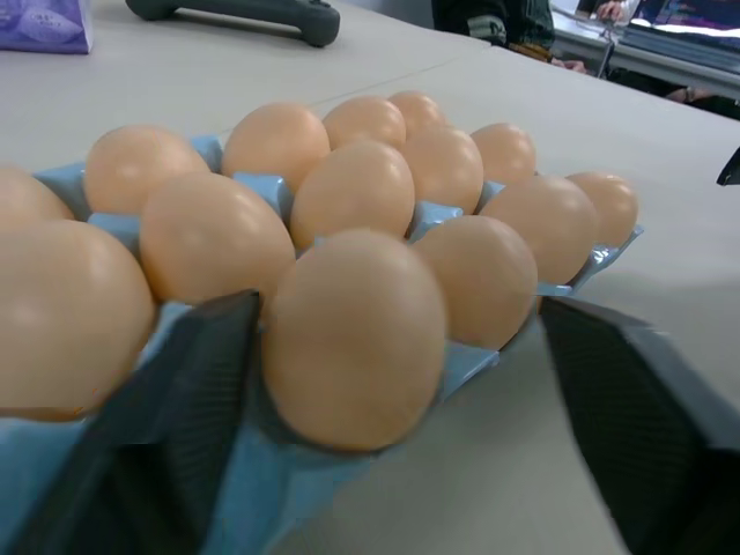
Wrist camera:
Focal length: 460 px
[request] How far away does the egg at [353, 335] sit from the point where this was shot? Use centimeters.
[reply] 8.2 centimeters.
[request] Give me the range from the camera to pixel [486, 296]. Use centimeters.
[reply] 11.9 centimeters.
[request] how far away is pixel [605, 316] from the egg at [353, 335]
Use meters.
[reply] 0.045 meters.
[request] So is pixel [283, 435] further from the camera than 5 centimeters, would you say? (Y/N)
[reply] Y.
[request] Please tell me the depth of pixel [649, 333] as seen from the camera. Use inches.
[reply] 2.9 inches.
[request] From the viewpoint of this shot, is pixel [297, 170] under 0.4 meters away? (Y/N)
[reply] Y.
